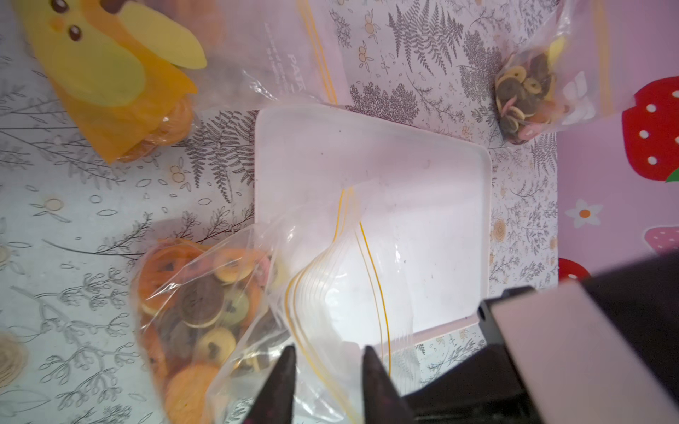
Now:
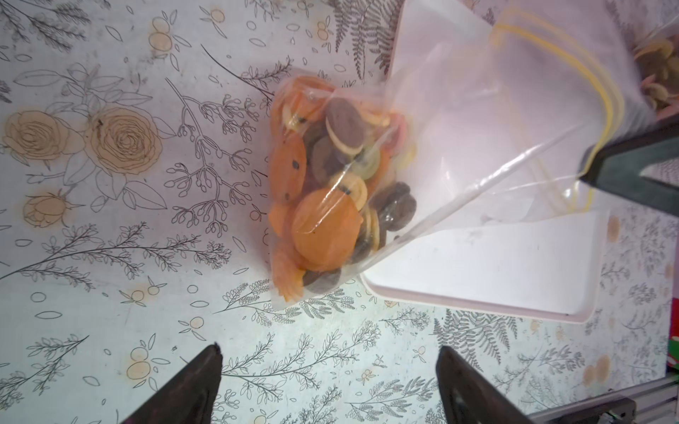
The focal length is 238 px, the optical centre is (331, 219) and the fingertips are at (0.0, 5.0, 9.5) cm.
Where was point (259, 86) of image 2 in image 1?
[120, 252]
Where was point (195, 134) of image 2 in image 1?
[61, 324]
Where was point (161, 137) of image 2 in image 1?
[23, 342]
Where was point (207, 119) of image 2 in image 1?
[70, 305]
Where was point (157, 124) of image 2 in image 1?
[15, 332]
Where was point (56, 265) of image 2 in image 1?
out of view
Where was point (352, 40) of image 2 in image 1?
[212, 170]
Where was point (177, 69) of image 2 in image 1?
[22, 273]
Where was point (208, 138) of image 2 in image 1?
[76, 321]
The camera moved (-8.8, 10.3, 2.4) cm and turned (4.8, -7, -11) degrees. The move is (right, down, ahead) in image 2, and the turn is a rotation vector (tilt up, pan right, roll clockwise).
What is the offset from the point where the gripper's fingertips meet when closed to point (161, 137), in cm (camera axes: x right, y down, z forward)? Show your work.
Match in image 1: (23, 342)
Lens distortion: small, but non-square pixels can throw off triangulation
Estimated depth ~ 15.5 cm
Right of the camera ~ -11.1 cm
Down from the camera ~ -5.1 cm
Offset = (right, down, depth) - fingertips = (-11.1, -5.1, 15.5) - (0.0, 5.0, 9.5) = (-11.1, -10.1, 6.0) cm
Would the fingertips close on that exact spot? no
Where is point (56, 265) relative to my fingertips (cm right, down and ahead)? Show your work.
Match in image 1: out of view, so can't triangulate
Estimated depth ~ 13.9 cm
Right of the camera ~ -16.2 cm
Down from the camera ~ 2.5 cm
Offset = (right, down, depth) - fingertips = (-16.2, 2.5, 13.9) - (0.0, 5.0, 9.5) = (-16.2, -2.5, 4.4) cm
Would the fingertips close on that exact spot? no
